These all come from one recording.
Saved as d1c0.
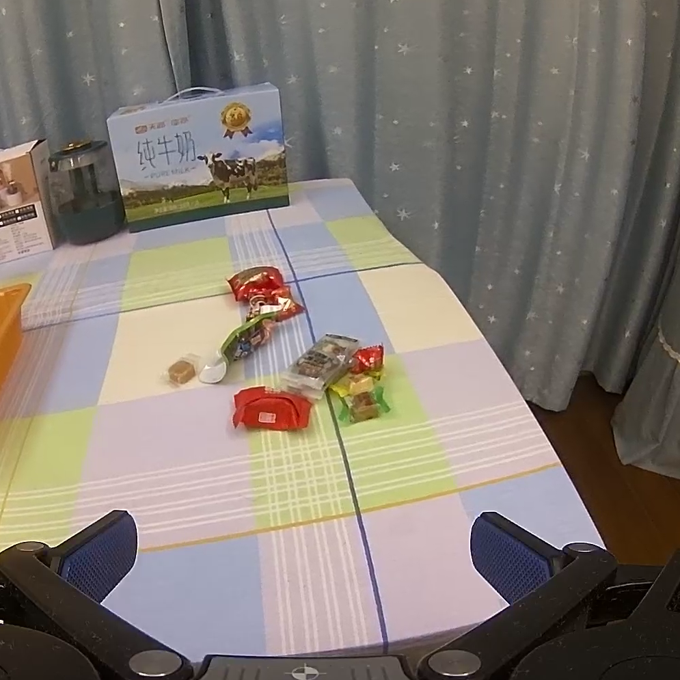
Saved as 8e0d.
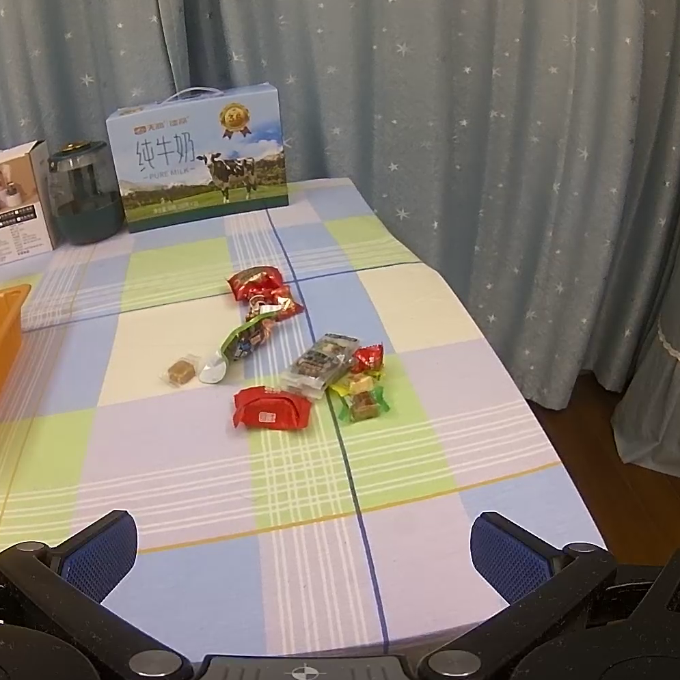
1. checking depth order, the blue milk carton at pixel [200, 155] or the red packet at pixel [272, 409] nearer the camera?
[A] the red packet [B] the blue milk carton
A
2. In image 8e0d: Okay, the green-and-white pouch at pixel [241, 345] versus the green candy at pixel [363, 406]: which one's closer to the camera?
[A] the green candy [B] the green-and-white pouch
A
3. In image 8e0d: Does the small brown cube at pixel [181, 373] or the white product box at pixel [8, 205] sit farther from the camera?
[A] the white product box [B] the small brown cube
A
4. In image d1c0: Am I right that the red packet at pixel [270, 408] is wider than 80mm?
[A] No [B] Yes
A
